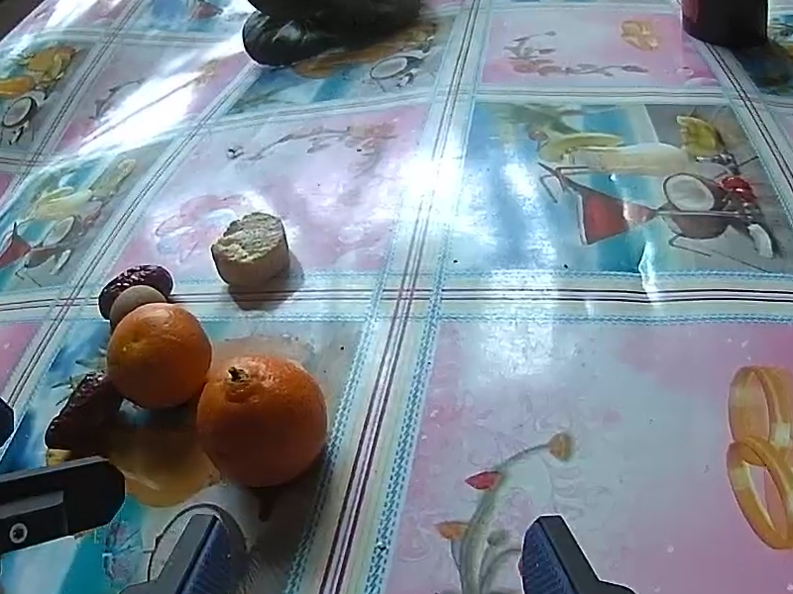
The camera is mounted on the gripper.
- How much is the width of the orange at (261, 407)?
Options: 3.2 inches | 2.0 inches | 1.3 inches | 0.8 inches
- 1.3 inches
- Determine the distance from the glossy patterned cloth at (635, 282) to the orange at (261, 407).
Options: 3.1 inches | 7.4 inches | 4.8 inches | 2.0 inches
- 4.8 inches
